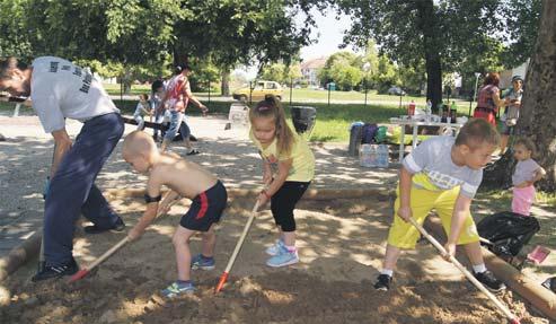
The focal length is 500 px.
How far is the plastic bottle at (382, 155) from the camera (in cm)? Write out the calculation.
Opposite edges: (382, 144), (383, 167)
Actual size ≈ 40.2 cm
Apparent size = √((383 − 382)² + (167 − 144)²) = 23 px
Distance = focal length × actual size ÷ apparent size = 500 × 40.2 ÷ 23 = 873.9 cm
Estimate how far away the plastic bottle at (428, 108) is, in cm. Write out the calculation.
Opposite edges: (428, 99), (428, 115)
Actual size ≈ 30.5 cm
Apparent size = 115 − 99 = 16 px
Distance = focal length × actual size ÷ apparent size = 500 × 30.5 ÷ 16 = 953.1 cm
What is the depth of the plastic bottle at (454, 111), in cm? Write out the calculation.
Opposite edges: (453, 101), (453, 122)
Actual size ≈ 38.9 cm
Apparent size = 122 − 101 = 21 px
Distance = focal length × actual size ÷ apparent size = 500 × 38.9 ÷ 21 = 926.2 cm
